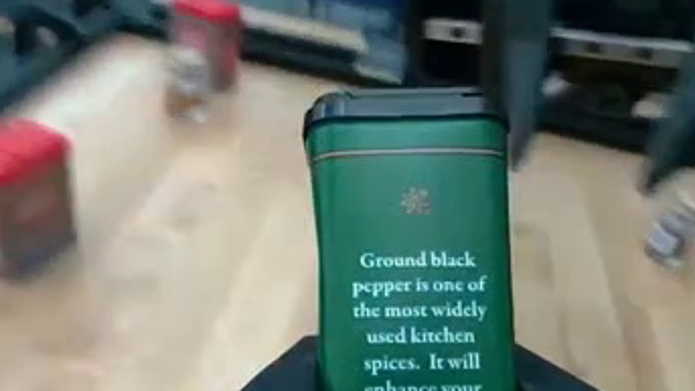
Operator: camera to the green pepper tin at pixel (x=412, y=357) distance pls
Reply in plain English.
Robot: Around 3.3 in.
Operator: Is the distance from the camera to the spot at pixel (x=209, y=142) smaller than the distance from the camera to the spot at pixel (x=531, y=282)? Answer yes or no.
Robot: no
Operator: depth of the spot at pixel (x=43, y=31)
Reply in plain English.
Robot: The spot at pixel (x=43, y=31) sits about 27.7 in away.
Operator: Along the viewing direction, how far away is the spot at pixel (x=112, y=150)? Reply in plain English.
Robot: Approximately 22.2 in.
